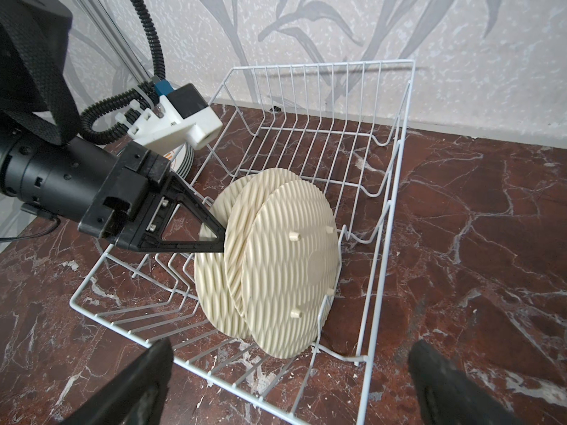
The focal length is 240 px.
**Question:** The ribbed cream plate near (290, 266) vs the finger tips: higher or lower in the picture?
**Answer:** Higher

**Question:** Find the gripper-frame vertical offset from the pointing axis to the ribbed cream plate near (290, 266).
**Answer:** 5.8 centimetres down

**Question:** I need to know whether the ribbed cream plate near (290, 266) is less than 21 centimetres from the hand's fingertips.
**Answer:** Yes

